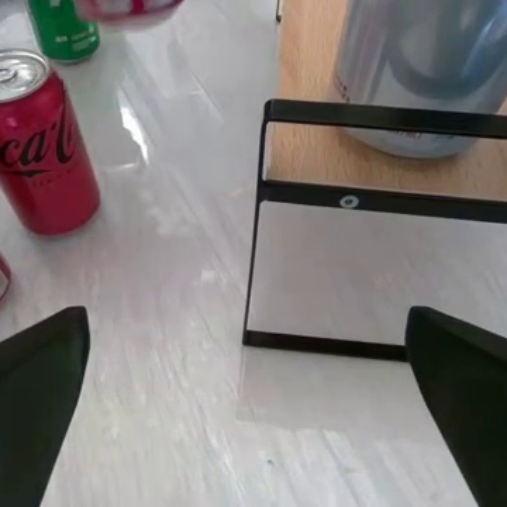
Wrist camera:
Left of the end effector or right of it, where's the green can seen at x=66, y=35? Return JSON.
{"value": "left"}
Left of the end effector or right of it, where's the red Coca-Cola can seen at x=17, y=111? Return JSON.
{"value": "left"}
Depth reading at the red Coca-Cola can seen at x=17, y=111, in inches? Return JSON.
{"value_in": 10.2}
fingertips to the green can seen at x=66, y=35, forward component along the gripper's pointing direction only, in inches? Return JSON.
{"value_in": 16.0}
